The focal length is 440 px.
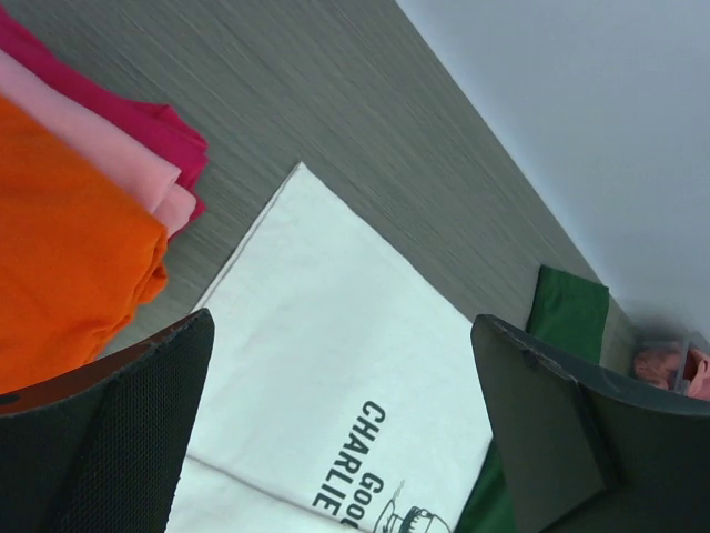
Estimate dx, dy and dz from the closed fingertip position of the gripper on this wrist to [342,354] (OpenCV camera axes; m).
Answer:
(-0.009, 0.060, 0.249)

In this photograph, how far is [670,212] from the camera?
19.91 inches

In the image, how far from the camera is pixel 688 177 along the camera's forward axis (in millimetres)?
455

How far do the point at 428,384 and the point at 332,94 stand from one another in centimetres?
30.3

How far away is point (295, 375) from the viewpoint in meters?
0.370

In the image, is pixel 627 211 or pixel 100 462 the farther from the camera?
pixel 627 211

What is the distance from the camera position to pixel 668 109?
0.406m

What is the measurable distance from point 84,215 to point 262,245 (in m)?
0.145

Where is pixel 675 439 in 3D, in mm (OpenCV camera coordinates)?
(43, 23, 59)

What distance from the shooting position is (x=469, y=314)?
49.6 centimetres

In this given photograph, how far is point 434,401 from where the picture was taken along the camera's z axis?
0.464 metres

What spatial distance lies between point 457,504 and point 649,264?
41.5 centimetres

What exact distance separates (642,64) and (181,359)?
1.488 feet

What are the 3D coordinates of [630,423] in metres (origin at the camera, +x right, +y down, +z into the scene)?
(0.043, 0.024, 0.068)

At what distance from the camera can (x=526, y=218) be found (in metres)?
0.556

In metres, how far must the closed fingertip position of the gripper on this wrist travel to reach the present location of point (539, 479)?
0.074

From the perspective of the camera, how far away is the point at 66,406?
70 mm

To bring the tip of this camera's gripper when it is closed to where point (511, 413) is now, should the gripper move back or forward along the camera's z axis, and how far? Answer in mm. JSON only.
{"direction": "back", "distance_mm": 34}

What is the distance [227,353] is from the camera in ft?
1.106

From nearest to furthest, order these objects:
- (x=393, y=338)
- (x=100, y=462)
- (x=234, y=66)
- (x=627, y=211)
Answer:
(x=100, y=462) < (x=234, y=66) < (x=393, y=338) < (x=627, y=211)

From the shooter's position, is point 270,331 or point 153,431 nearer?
point 153,431

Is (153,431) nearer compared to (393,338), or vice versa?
(153,431)

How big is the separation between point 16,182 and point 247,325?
0.179 m

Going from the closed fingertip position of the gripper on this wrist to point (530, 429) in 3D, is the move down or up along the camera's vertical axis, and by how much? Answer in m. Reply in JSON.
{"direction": "down", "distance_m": 0.020}

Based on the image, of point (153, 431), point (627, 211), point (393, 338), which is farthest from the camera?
point (627, 211)

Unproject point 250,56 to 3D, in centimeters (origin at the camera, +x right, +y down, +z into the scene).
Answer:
(-8.6, -17.2, 35.1)

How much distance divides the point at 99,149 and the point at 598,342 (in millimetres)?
677
